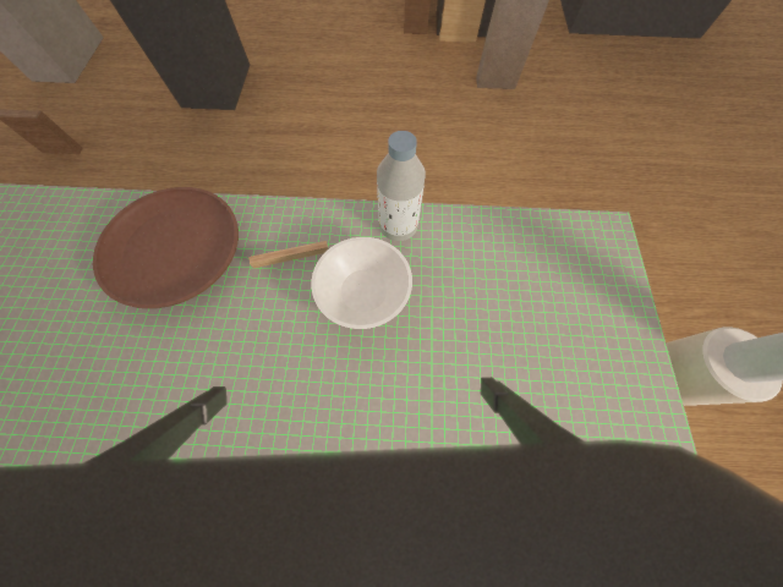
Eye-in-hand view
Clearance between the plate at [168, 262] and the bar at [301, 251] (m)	0.019 metres
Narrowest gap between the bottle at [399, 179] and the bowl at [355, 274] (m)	0.027 metres
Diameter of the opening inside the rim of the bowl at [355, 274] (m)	0.118 metres
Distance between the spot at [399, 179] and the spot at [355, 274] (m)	0.144 metres
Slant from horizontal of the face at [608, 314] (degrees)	0 degrees
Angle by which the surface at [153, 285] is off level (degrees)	0 degrees
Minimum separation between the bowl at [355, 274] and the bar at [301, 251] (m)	0.026 metres
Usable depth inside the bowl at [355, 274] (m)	0.033 metres
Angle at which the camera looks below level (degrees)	68 degrees
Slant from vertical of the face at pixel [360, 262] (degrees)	48 degrees
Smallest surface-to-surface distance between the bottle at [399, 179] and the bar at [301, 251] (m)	0.080 metres
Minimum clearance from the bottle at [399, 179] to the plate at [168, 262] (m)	0.198 metres
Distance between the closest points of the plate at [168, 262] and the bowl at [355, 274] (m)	0.120 metres
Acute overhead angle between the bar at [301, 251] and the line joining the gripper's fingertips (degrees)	12 degrees
